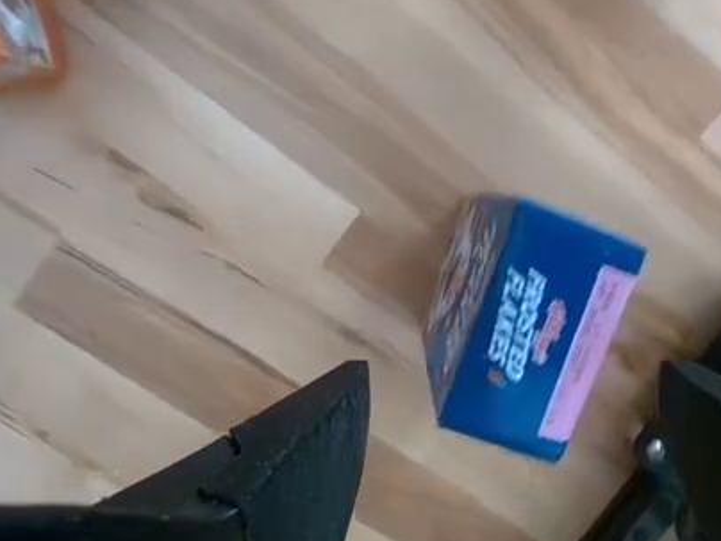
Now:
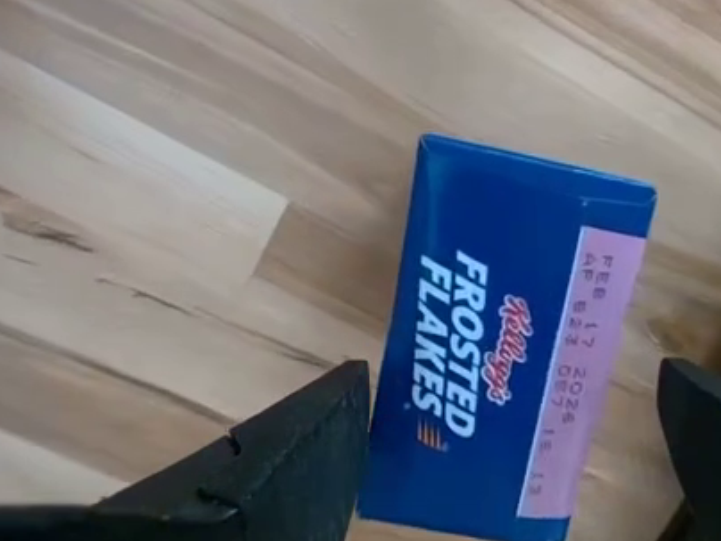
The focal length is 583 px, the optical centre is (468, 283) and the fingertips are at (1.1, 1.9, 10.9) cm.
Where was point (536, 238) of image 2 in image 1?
[574, 267]
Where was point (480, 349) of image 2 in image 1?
[534, 328]
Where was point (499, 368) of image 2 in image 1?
[542, 341]
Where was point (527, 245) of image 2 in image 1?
[568, 270]
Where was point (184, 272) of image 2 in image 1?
[270, 255]
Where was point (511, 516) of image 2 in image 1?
[534, 434]
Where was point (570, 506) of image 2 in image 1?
[565, 431]
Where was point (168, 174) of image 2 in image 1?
[272, 178]
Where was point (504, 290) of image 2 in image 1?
[553, 294]
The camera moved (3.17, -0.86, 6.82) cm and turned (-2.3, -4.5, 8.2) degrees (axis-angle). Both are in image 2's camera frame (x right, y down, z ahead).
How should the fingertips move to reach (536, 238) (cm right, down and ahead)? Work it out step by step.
Same point in image 1: (574, 267)
Lens distortion: small
With the camera's turn undone = (574, 267) rotated by (2.3, 4.5, -8.2) degrees = (617, 225)
Disparity in x = 617 - 536 = 81 px
Pixels from centre = 617 - 468 = 149 px
Depth = (focal length * move right - pixels from centre * move ahead) / disparity = (583 * 3.17 - 149 * 6.82) / 81 = (1848.11 - 1016.18) / 81 = 831.93 / 81 = 10.3 cm
Right of the camera = (x - centre x) * depth / focal length = (536 - 468) * 10.3 / 583 = 1.2 cm
Down from the camera = (y - centre y) * depth / focal length = (238 - 283) * 10.3 / 583 = -0.8 cm
From the fingertips = (right, down, depth) - fingertips = (1.2, -0.8, 10.3) - (1.1, 1.9, 10.9) = (0.1, -2.7, -0.6) cm
Between the fingers? no
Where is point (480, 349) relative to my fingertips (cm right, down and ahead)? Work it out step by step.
Same point in image 1: (534, 328)
Lens distortion: small
With the camera's turn undone = (534, 328) rotated by (2.3, 4.5, -8.2) degrees = (585, 292)
Disparity in x = 585 - 480 = 105 px
Pixels from centre = 585 - 468 = 117 px
Depth = (focal length * move right - pixels from centre * move ahead) / disparity = (583 * 3.17 - 117 * 6.82) / 105 = (1848.11 - 797.94) / 105 = 1050.17 / 105 = 10.0 cm
Right of the camera = (x - centre x) * depth / focal length = (480 - 468) * 10.0 / 583 = 0.2 cm
Down from the camera = (y - centre y) * depth / focal length = (349 - 283) * 10.0 / 583 = 1.1 cm
From the fingertips = (right, down, depth) - fingertips = (0.2, 1.1, 10.0) - (1.1, 1.9, 10.9) = (-0.9, -0.8, -0.9) cm
Between the fingers? maybe
